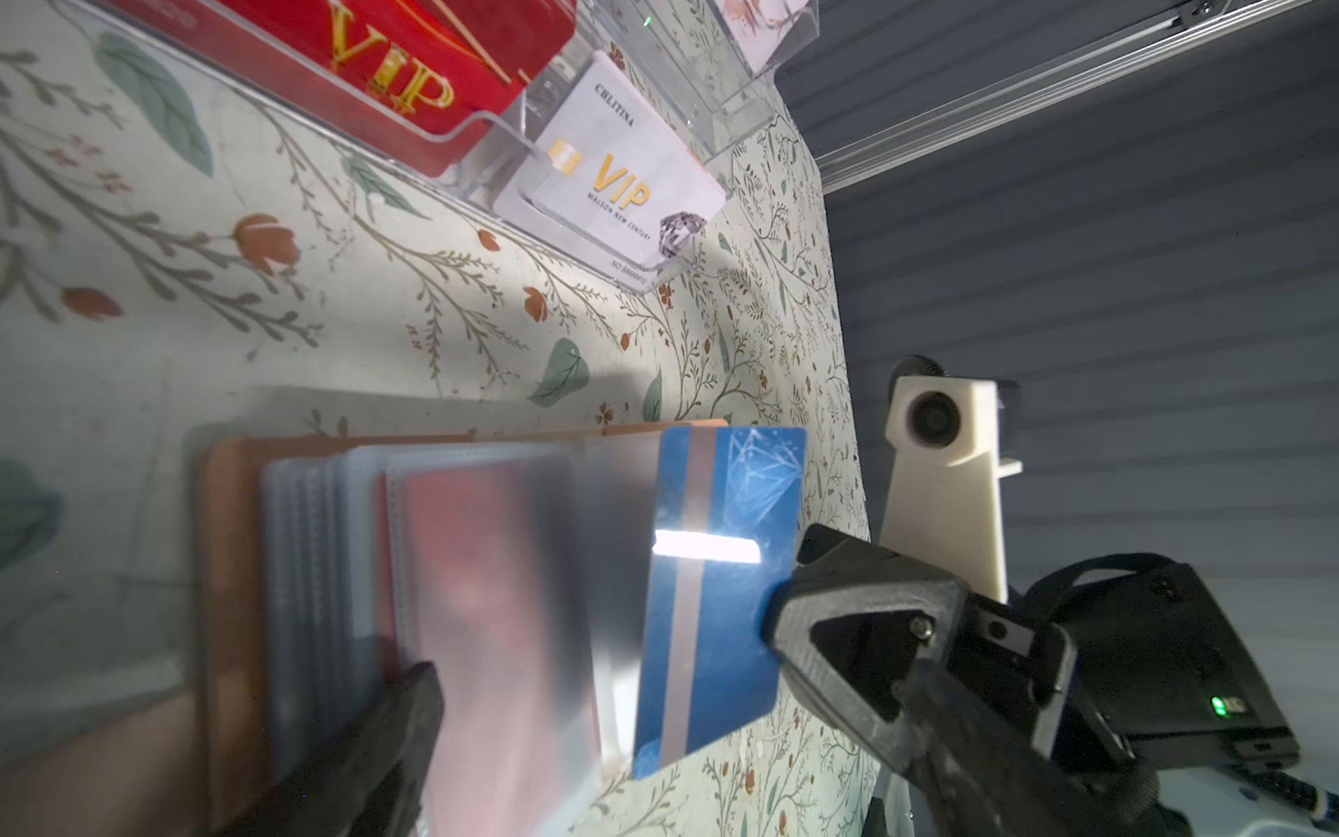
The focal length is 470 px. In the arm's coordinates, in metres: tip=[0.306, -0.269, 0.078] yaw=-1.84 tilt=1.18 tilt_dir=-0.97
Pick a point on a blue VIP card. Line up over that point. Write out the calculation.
Blue VIP card: at (732, 472)
Going straight down, the gripper lands at: (518, 672)
Gap right in the image ≈ 0.024 m
Gap up in the image ≈ 0.045 m
Image right, in the arm's axes = (cos(yaw), sin(yaw)) = (cos(-1.84), sin(-1.84)) = (-0.266, -0.964)
Image up, in the arm's axes = (-sin(yaw), cos(yaw)) = (0.964, -0.266)
Move = gap right × image right + gap up × image up = 0.024 × (-0.266, -0.964) + 0.045 × (0.964, -0.266) = (0.037, -0.035) m
Target = tip + move = (0.306, -0.269) + (0.037, -0.035) = (0.343, -0.304) m
Length of the move = √(0.037² + (-0.035)²) = 0.051 m
Lined up to begin with (within 0.02 m)? 0.051 ≥ 0.02, so no
